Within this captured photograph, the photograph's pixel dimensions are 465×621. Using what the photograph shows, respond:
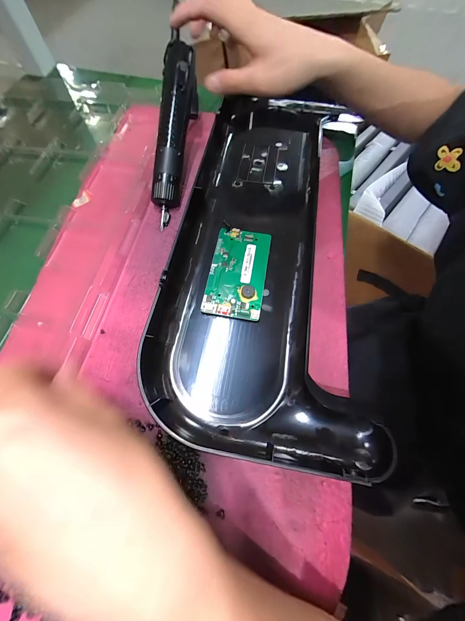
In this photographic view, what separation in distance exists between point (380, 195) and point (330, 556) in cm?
79.1

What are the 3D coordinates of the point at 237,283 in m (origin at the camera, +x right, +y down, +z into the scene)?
(0.005, -0.031, 0.279)

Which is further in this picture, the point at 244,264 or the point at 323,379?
the point at 244,264

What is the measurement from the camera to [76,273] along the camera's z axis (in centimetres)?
29.7

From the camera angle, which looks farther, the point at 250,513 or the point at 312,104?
the point at 312,104

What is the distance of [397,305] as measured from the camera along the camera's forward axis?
1.370ft

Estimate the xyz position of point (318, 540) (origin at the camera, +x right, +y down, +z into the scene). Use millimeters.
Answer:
(65, 171, 210)

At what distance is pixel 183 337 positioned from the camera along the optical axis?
26.5cm

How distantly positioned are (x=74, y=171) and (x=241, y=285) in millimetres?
308

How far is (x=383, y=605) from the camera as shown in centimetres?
62.9

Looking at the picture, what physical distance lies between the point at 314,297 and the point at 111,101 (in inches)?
18.53

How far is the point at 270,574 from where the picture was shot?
0.204 meters

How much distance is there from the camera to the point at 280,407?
239 millimetres

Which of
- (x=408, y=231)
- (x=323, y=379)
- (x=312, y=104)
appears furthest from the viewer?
(x=408, y=231)

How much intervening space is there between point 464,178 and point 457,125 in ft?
0.187

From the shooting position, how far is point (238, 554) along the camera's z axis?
20.5 centimetres

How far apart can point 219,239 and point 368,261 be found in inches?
18.27

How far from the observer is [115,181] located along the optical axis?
34.9cm

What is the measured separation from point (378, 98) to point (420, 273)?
0.415 meters

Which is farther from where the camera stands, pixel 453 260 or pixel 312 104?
pixel 312 104

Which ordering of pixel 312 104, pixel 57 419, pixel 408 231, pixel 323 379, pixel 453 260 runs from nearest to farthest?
pixel 57 419 < pixel 323 379 < pixel 453 260 < pixel 312 104 < pixel 408 231

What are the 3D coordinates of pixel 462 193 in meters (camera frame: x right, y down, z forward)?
(0.262, -0.135, 0.289)

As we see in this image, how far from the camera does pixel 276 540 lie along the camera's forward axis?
0.685 feet
